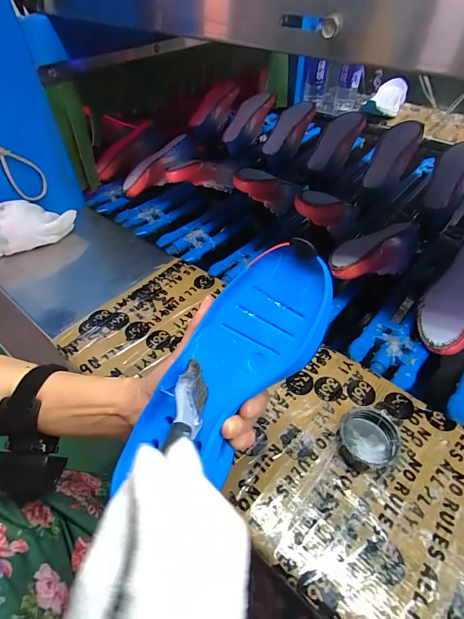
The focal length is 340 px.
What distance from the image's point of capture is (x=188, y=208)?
2.561 ft

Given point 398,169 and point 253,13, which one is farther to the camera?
point 398,169

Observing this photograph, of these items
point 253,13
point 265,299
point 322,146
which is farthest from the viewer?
point 322,146

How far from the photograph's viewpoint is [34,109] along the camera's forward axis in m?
0.590

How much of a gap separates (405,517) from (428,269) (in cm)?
49.2

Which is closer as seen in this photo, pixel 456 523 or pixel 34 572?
pixel 34 572

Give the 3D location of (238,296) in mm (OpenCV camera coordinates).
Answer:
(6, -11, 294)

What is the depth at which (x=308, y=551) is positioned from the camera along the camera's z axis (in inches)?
12.10

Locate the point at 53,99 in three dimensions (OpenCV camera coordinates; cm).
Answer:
(-31.9, -37.3, 60.3)

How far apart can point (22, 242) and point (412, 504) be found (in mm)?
676

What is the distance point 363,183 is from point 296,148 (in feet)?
0.769

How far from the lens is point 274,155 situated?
0.883 metres

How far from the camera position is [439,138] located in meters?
0.919

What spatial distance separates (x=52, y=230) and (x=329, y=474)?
1.908 feet

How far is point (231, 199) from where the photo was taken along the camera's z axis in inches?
31.18

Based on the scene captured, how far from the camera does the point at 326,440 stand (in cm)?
37.6

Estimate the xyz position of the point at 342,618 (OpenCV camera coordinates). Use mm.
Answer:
(90, 252, 277)

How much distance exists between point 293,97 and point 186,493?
47.27 inches

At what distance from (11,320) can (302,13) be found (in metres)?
0.686

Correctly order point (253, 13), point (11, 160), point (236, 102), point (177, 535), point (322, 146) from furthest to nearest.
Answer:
point (236, 102) > point (322, 146) > point (11, 160) > point (253, 13) > point (177, 535)

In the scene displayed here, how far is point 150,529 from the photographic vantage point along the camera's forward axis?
0.168m

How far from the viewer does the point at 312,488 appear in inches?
13.48

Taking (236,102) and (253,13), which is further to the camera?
(236,102)
